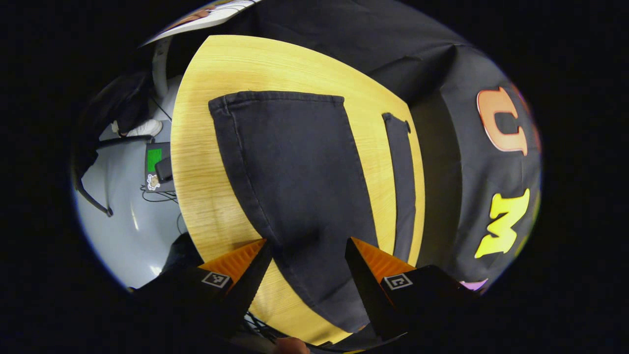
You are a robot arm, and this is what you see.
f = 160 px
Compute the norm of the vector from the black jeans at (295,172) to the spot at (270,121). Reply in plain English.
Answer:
The distance is about 6.1cm.
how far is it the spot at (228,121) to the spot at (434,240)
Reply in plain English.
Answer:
It comes to 82.8cm.
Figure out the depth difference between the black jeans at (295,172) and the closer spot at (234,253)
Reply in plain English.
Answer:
It's 5.8cm deeper.
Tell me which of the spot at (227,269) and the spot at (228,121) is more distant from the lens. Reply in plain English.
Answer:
The spot at (228,121), by depth.
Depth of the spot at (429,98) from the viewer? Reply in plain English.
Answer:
It's 39.9cm away.
